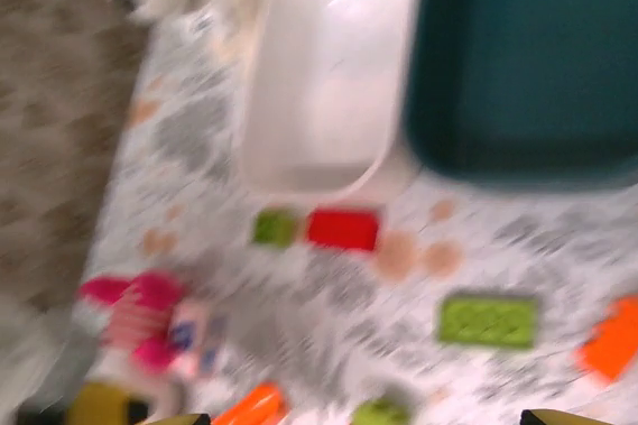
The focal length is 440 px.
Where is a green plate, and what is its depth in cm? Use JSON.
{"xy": [488, 320], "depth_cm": 29.3}
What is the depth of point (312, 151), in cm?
42.0
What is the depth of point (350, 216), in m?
0.36
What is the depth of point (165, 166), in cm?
56.8
